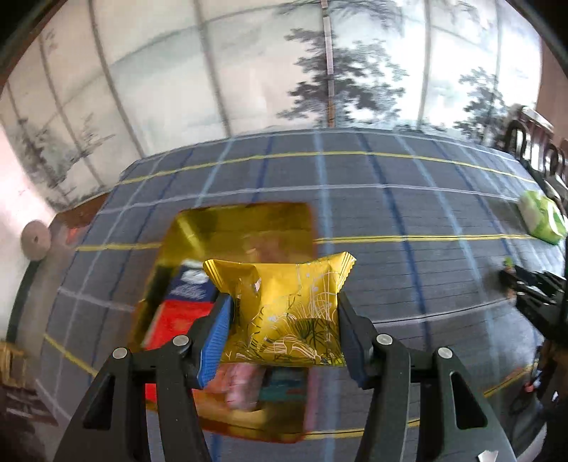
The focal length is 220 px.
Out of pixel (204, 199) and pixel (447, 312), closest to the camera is pixel (447, 312).
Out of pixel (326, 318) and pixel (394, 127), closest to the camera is pixel (326, 318).
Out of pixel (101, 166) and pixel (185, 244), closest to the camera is pixel (185, 244).
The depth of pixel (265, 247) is 0.247 meters.
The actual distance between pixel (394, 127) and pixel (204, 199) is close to 0.997 meters.
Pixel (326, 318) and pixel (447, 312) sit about 0.190 meters from each other.
